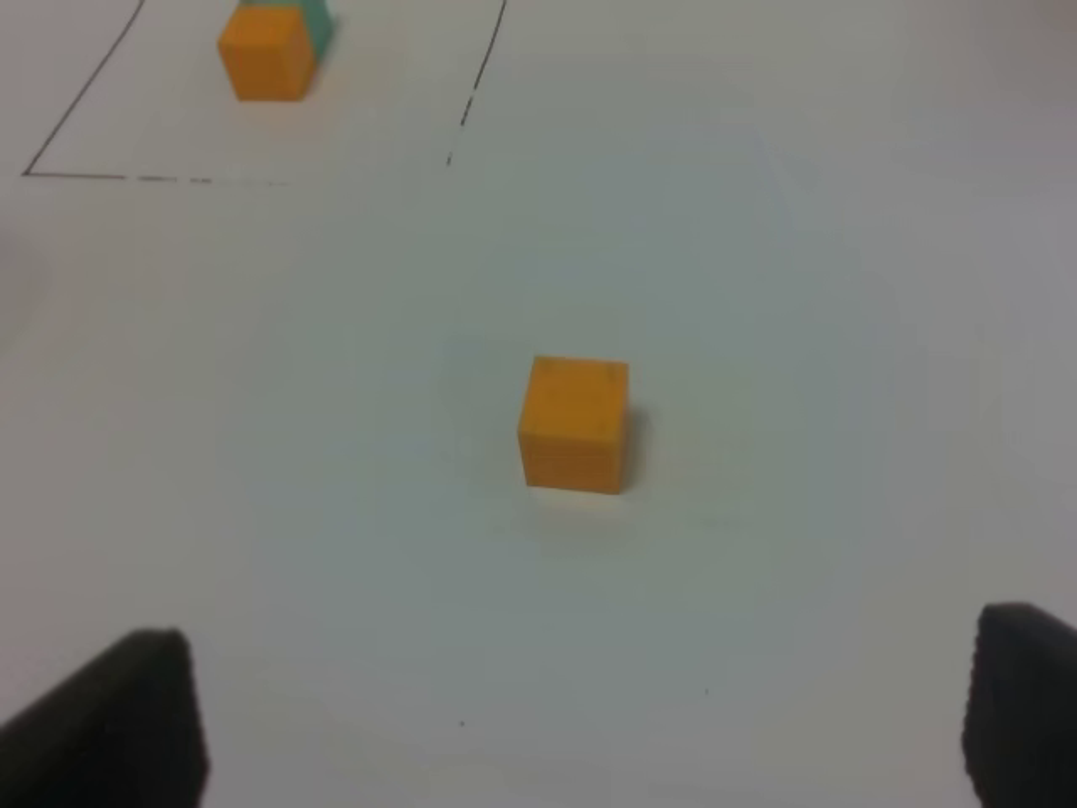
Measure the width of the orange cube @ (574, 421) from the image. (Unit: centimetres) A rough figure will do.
About 4 centimetres.
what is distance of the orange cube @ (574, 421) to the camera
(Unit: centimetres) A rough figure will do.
About 39 centimetres.
